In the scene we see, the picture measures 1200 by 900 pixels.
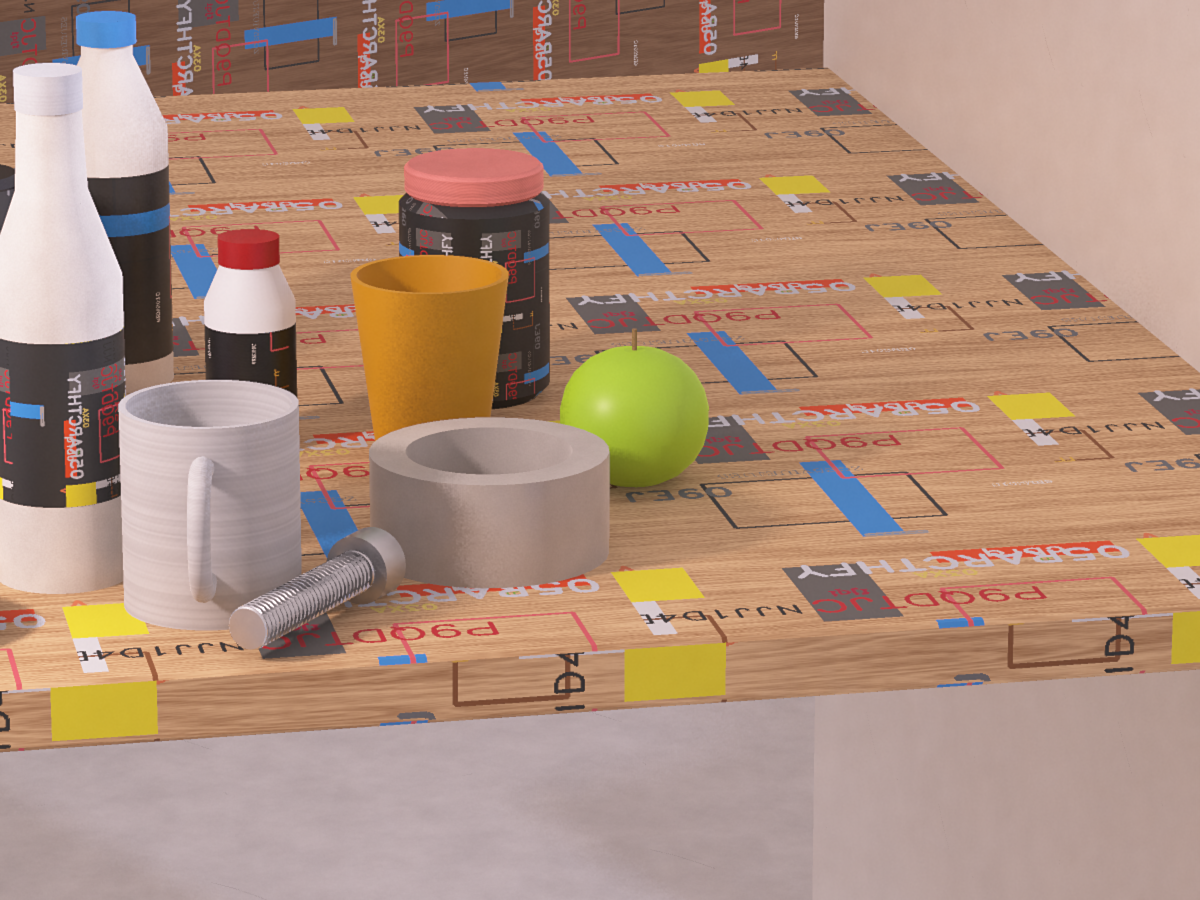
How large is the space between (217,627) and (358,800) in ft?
7.36

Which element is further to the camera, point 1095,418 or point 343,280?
point 343,280

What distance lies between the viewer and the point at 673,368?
232.1 cm

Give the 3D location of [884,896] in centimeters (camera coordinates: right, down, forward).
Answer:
(18.8, 29.5, 324.6)

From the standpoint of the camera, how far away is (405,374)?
2.36m

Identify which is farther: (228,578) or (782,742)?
(782,742)

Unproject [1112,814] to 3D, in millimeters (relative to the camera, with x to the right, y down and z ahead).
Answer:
(285, 203, 2733)

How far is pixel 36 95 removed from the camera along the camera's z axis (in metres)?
2.14

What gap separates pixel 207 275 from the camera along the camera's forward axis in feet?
8.96

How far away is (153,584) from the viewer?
213.7cm

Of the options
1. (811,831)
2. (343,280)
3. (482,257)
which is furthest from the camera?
(811,831)

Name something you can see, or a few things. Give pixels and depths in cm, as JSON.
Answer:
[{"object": "mug", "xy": [207, 499], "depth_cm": 208.7}, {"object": "cup", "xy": [429, 337], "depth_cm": 234.9}]

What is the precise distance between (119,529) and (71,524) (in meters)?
0.03

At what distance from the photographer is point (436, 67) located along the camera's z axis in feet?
22.19

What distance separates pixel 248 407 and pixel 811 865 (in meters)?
2.09

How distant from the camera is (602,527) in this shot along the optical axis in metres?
2.22

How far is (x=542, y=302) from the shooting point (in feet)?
8.11

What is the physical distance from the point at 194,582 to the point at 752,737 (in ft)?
8.07
